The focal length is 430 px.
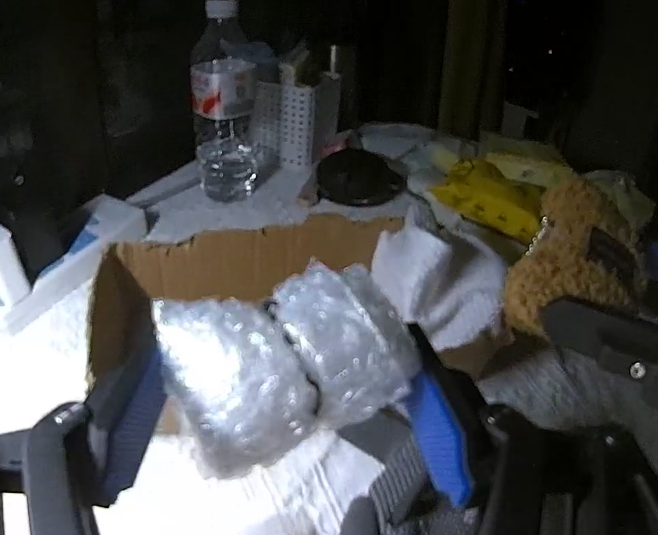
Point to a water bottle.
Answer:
(227,104)

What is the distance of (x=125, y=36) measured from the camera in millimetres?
401

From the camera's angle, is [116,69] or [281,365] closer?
[281,365]

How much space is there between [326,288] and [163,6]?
50.4 cm

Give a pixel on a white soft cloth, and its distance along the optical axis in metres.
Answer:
(437, 276), 0.262 metres

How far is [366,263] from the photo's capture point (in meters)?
0.34

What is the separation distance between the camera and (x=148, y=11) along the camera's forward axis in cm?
41.3

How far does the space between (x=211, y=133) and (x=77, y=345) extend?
254 mm

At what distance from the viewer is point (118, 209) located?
1.270 feet

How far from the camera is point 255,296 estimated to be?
1.094 ft

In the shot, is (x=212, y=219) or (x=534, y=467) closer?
(x=534, y=467)

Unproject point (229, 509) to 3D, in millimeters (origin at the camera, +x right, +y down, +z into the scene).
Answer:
(-53, 141, 209)

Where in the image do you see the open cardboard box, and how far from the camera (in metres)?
(244, 256), 0.310 metres

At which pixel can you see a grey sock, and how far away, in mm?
(395,525), 191 mm

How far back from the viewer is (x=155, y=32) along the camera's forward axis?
0.44m

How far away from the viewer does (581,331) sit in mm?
122

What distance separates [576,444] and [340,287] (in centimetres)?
7.1

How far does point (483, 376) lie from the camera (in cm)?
30.6

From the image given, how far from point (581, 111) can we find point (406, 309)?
202.5cm

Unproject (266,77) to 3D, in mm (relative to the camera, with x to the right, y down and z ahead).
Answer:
(-73, -233, 478)

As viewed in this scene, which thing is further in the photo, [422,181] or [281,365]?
[422,181]
